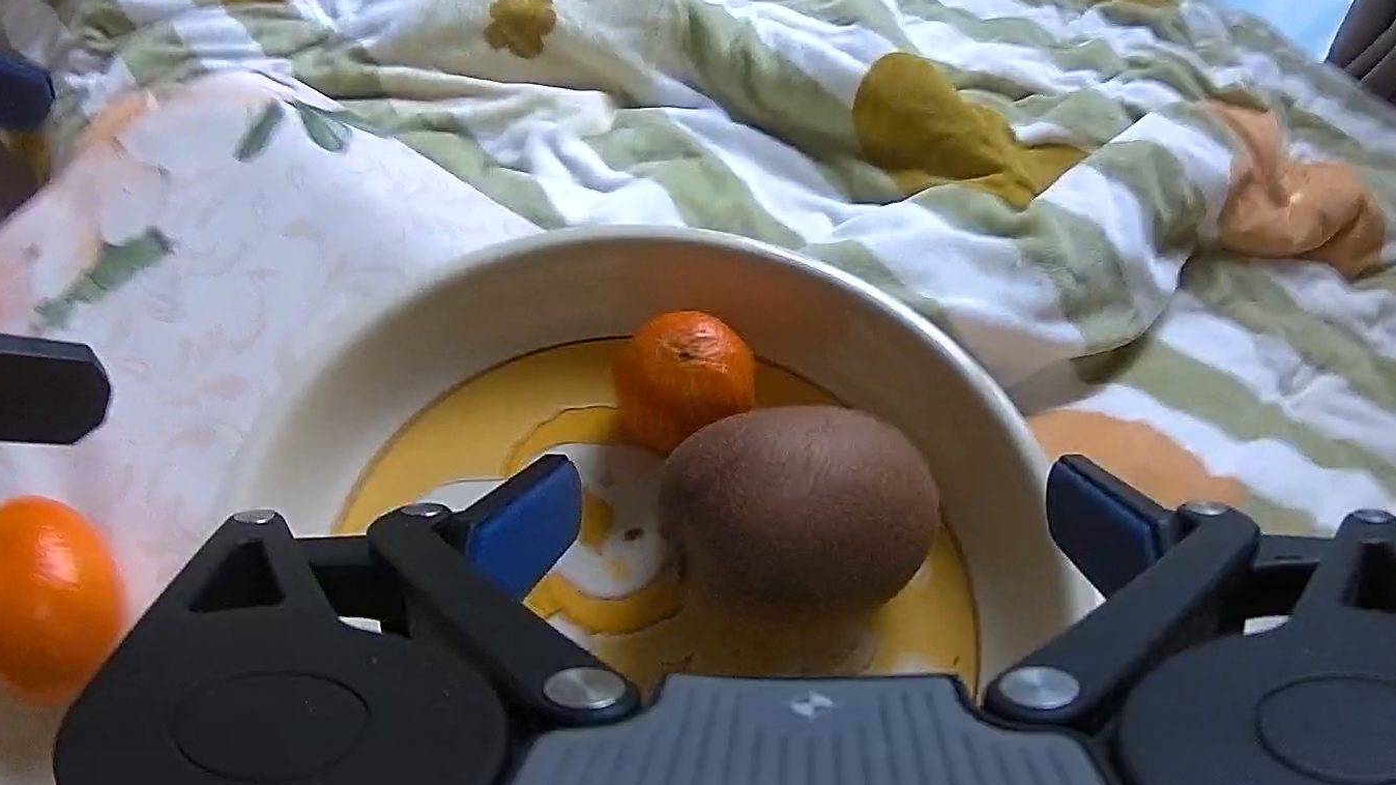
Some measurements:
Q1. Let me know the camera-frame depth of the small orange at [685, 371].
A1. 0.177m.

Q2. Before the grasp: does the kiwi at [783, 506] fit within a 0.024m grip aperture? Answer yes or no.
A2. No.

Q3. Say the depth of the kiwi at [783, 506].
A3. 0.147m.

